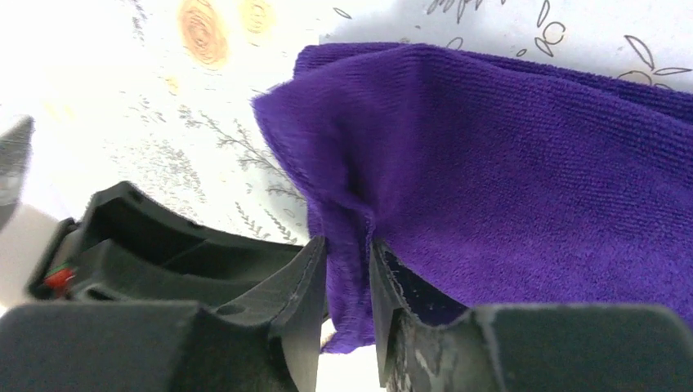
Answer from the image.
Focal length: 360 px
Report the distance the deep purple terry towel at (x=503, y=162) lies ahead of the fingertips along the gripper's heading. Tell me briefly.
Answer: Looks like 0.3 in.
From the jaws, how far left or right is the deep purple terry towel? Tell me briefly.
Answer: About 2.1 in right.
